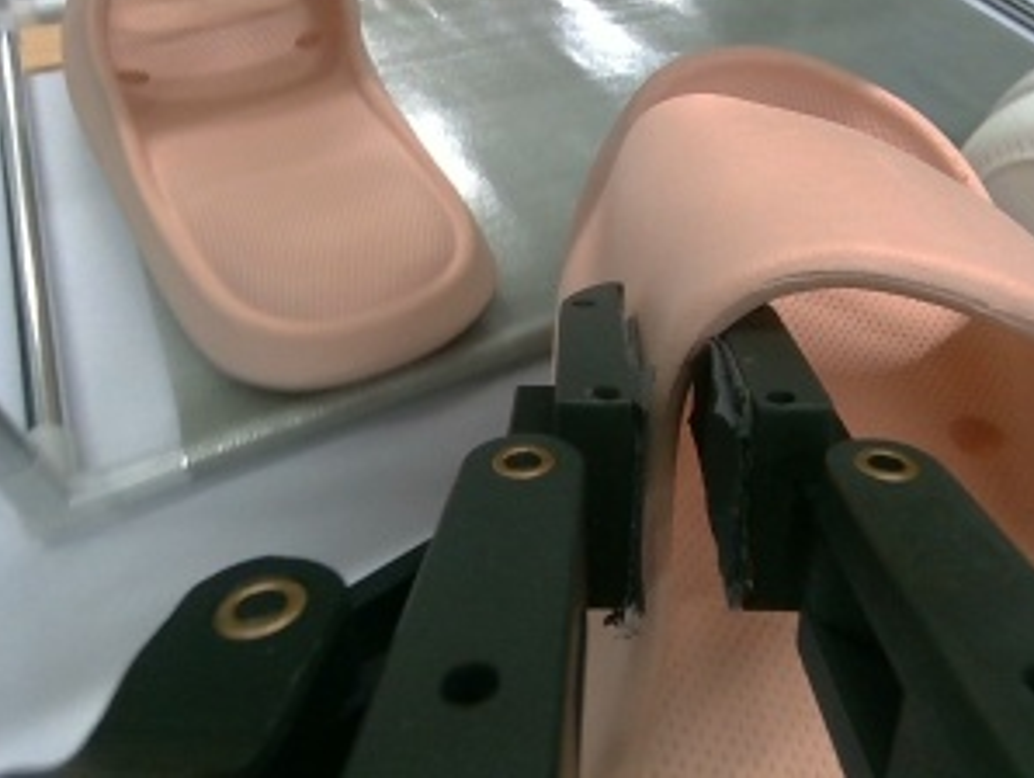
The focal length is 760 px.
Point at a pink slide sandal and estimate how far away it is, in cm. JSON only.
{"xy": [310, 241], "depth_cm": 20.3}
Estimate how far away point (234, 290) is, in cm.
19.4
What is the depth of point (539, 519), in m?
0.067
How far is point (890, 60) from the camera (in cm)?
36.7
